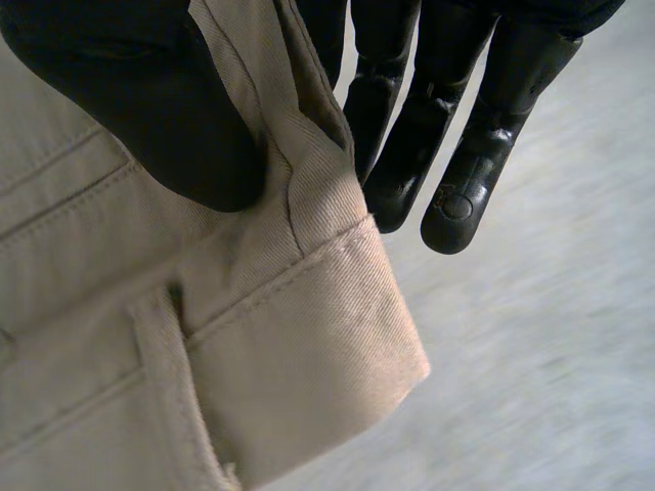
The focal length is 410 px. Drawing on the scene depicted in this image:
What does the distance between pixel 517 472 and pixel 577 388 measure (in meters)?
0.153

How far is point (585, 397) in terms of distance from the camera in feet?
1.913

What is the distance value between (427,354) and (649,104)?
62.8 cm

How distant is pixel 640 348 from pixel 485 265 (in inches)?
11.00

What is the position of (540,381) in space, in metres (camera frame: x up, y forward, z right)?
(-0.201, 0.577, 0.313)

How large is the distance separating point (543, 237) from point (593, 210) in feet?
0.356

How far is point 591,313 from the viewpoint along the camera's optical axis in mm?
615

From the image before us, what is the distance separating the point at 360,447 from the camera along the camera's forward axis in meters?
0.509

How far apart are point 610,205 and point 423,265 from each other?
0.354 m

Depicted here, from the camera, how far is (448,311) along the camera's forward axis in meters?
0.577

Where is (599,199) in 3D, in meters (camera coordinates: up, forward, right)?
(0.070, 0.662, 0.456)

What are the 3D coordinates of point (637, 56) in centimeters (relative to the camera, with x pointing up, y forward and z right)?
(34.5, 74.4, 58.3)

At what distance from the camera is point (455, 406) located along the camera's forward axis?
547 mm

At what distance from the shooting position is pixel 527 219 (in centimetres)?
63.6

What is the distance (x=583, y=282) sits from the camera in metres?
0.626

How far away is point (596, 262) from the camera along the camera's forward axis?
636mm

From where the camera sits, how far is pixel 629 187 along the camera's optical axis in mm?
680

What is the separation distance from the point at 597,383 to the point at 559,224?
0.245 m
